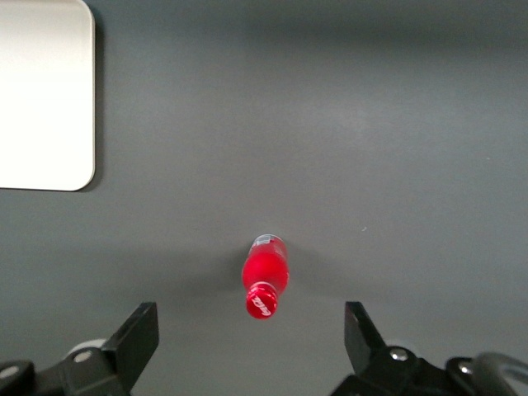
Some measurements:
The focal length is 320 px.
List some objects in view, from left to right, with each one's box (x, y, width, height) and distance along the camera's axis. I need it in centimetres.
- white tray: [0, 0, 95, 191]; 45.2 cm
- red bottle: [242, 234, 47, 85]; 32.9 cm

